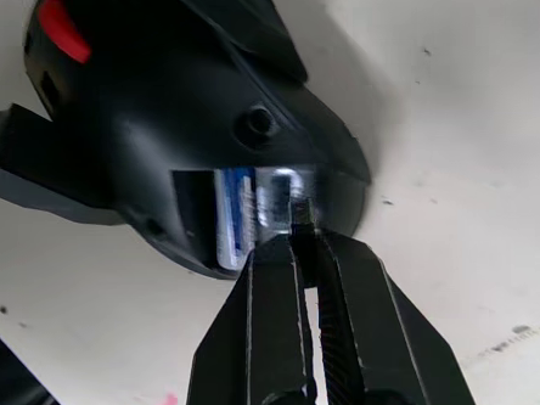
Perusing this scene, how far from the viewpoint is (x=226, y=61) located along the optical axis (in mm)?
109

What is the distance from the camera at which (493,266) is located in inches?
5.43

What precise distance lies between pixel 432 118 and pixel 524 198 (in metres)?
0.033

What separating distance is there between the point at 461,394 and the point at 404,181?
82 millimetres

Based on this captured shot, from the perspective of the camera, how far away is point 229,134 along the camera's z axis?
110 millimetres

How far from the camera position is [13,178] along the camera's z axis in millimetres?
113

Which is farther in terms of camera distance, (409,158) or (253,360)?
(409,158)

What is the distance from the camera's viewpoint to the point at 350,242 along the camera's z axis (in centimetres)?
9.1

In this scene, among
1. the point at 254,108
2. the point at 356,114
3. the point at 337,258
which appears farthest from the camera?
the point at 356,114

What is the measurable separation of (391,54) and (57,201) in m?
0.095

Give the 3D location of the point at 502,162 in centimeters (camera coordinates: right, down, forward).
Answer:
(6.2, -1.1, 12.9)

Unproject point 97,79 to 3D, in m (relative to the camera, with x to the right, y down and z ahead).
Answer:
(-0.042, -0.030, 0.116)

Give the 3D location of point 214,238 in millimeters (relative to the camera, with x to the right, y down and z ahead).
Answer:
(-15, 10, 130)

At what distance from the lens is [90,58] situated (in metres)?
0.116

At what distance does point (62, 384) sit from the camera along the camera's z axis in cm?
19.0

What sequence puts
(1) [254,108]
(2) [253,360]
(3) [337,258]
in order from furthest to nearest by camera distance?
(1) [254,108], (3) [337,258], (2) [253,360]

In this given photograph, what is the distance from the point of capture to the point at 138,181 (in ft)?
0.400

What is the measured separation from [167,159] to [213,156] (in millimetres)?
12

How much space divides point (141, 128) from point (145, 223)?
0.028m

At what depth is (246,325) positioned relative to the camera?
0.067m

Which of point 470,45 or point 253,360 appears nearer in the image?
point 253,360

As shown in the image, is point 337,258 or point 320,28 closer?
point 337,258
